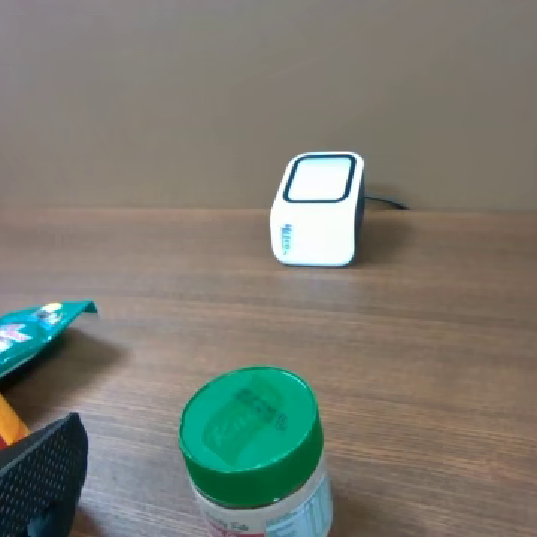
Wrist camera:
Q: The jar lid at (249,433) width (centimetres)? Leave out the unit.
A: 6.0
